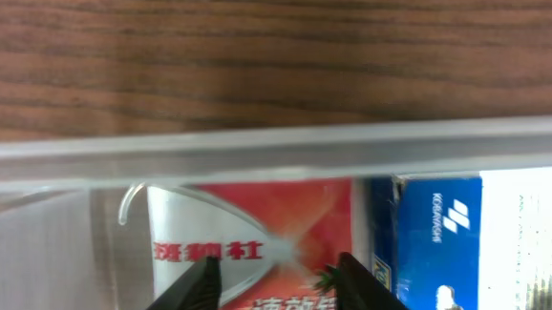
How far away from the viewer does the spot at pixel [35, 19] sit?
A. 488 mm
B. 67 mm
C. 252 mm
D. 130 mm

D. 130 mm

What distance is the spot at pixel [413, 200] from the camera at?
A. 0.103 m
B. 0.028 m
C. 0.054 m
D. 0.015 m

A. 0.103 m

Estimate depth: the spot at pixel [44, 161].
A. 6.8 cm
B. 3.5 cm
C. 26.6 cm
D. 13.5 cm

D. 13.5 cm

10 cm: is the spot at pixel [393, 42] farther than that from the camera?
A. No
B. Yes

B. Yes

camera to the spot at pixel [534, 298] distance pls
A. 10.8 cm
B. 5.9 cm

A. 10.8 cm

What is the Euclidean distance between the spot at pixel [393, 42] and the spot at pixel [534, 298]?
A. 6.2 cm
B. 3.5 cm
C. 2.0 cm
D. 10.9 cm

D. 10.9 cm

